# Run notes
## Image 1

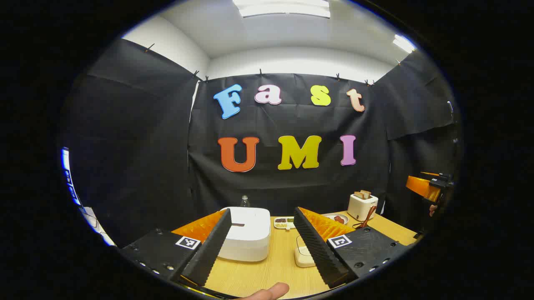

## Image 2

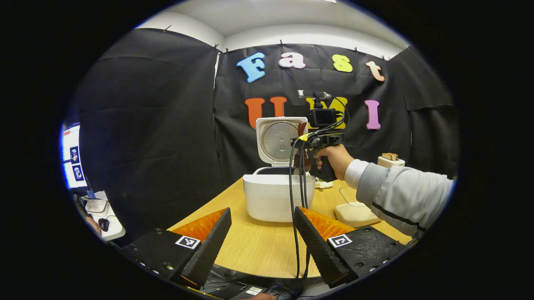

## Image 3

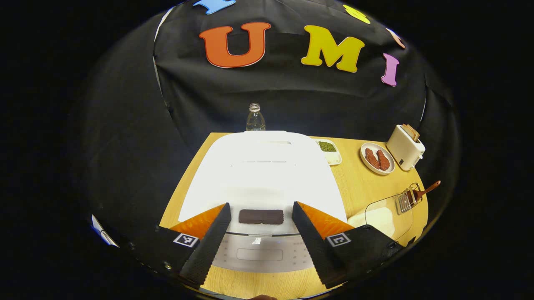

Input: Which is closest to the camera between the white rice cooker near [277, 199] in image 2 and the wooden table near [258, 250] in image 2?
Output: the wooden table
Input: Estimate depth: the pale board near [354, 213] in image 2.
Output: 33.5 cm
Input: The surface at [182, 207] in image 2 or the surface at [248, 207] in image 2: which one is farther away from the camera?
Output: the surface at [182, 207] in image 2
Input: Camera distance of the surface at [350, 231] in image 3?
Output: 6.8 cm
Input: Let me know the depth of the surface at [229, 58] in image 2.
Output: 85.4 cm
